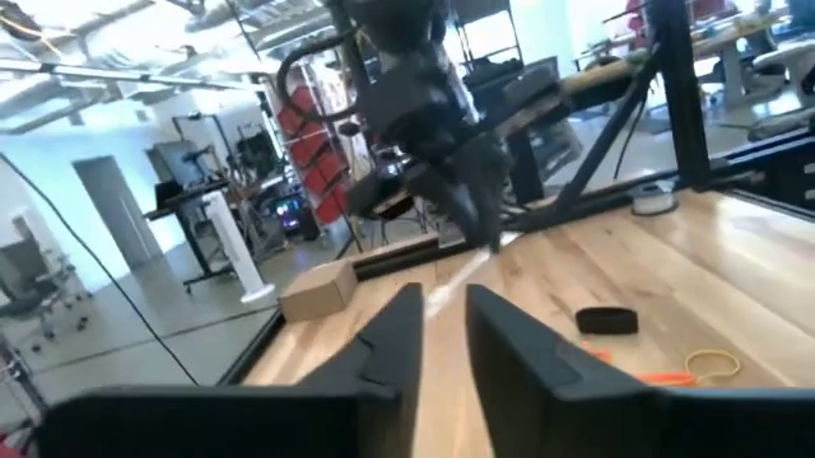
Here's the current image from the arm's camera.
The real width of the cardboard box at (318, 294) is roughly 5 inches.
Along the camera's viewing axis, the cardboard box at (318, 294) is 26 inches out.
